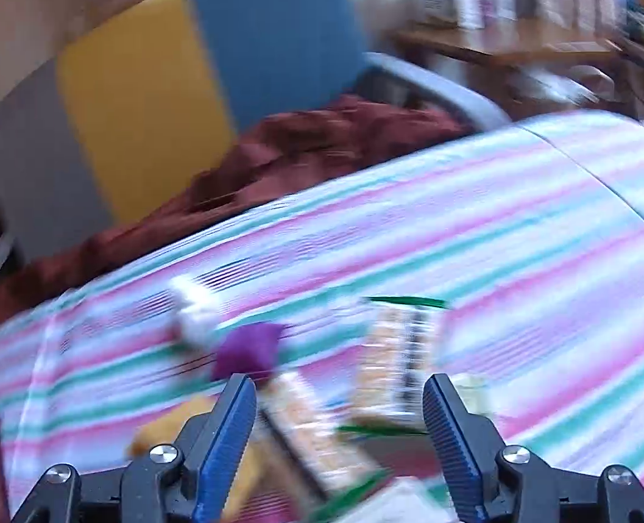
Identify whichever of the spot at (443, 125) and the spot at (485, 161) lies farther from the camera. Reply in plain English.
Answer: The spot at (443, 125), by depth.
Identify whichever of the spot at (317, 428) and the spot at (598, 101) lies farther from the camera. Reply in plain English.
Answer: The spot at (598, 101), by depth.
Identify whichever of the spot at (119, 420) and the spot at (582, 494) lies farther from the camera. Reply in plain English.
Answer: The spot at (119, 420), by depth.
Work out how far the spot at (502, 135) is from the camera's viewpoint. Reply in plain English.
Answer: It's 440 mm away.
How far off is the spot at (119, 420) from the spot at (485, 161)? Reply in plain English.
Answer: approx 465 mm
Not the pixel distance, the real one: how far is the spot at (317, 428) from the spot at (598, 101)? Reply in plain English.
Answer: Close to 1128 mm.
